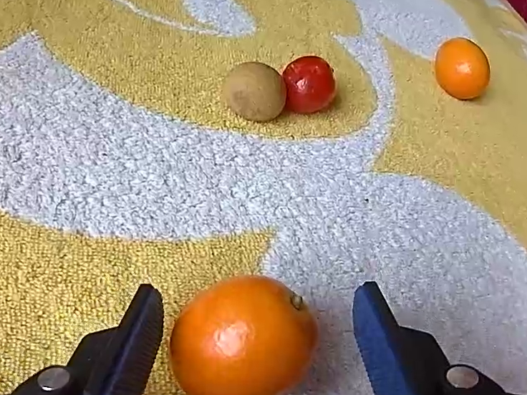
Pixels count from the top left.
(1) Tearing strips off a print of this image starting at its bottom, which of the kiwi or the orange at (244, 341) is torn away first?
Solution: The orange
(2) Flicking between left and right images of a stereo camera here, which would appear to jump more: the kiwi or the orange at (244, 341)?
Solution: The orange
